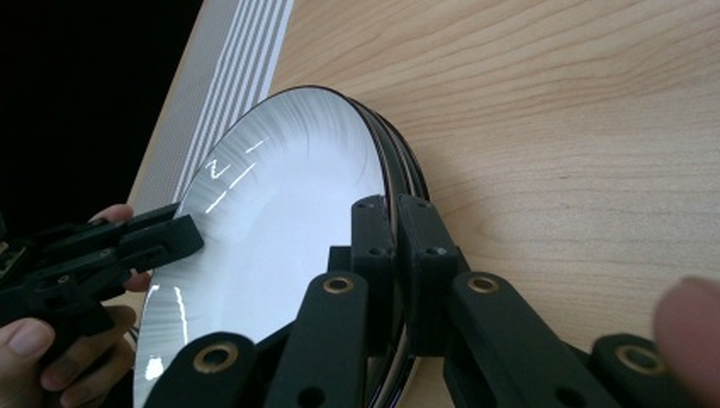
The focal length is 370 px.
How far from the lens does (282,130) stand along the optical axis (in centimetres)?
19.6

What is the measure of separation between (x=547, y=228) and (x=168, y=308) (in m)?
0.204

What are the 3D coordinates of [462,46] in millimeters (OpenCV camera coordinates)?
(51, -77, 181)

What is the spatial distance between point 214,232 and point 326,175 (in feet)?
0.295

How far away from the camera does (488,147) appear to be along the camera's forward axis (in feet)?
0.501

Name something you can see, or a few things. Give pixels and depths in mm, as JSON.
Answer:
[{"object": "plate", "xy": [281, 223], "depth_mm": 202}]

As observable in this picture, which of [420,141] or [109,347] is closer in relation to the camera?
[420,141]

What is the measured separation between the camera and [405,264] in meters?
0.080

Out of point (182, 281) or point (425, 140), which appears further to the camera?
point (182, 281)

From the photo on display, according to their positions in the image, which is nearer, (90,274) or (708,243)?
(708,243)

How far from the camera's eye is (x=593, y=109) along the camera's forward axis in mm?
129

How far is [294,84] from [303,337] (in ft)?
0.871

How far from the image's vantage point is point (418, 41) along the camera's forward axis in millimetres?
205

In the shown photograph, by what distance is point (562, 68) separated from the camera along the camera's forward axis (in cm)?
14.1

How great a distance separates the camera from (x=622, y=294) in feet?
0.347

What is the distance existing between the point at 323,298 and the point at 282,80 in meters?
0.278

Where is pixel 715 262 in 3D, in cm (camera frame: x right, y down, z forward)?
(9.2, 1.5, 9.5)

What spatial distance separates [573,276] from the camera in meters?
0.116
